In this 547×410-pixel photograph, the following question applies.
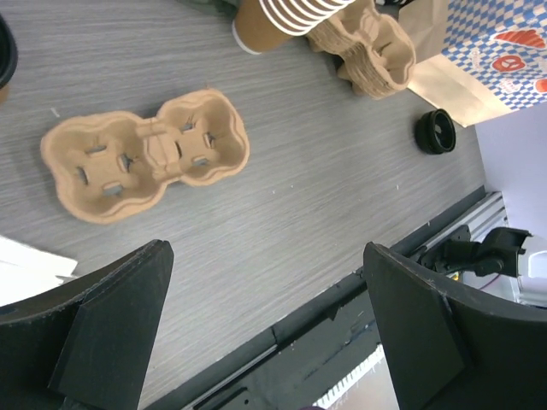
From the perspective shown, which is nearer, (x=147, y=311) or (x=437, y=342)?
(x=437, y=342)

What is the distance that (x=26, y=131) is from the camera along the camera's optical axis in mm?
326

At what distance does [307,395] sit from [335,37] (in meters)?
0.520

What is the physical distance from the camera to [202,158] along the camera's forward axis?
1.389 ft

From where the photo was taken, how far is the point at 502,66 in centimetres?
57.8

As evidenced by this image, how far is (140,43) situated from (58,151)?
0.167m

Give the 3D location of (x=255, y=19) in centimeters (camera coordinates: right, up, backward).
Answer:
(-2.2, 22.7, -40.4)

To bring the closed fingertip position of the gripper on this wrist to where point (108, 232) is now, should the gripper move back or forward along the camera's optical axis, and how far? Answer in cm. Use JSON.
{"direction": "forward", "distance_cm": 21.3}

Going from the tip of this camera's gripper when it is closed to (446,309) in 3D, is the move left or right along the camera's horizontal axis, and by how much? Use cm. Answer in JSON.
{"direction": "right", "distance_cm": 4.5}

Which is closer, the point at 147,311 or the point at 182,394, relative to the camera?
the point at 147,311

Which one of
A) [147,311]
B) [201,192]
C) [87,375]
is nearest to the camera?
[87,375]

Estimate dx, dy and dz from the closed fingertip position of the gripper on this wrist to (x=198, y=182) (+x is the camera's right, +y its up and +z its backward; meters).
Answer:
(-0.081, 0.045, -0.225)

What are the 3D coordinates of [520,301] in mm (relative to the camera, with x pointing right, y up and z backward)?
(660, -255, -891)

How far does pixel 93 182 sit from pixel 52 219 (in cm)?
5.3

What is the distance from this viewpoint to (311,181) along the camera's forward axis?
0.523 meters

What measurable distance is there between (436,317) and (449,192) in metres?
0.745

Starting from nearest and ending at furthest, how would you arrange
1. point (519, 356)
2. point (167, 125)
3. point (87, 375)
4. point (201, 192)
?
point (519, 356) < point (87, 375) < point (167, 125) < point (201, 192)

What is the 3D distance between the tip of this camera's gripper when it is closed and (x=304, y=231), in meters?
0.365

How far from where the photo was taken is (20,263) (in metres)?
0.311

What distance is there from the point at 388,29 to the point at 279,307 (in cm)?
46.0

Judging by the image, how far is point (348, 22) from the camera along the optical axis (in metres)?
0.503

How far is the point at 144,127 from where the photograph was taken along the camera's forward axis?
352 mm

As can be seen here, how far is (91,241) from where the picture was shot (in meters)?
0.352

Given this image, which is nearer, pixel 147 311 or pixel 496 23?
pixel 147 311

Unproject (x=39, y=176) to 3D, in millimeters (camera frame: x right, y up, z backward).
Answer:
(-233, 30, -330)

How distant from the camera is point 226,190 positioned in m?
0.442

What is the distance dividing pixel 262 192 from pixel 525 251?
18.20 inches
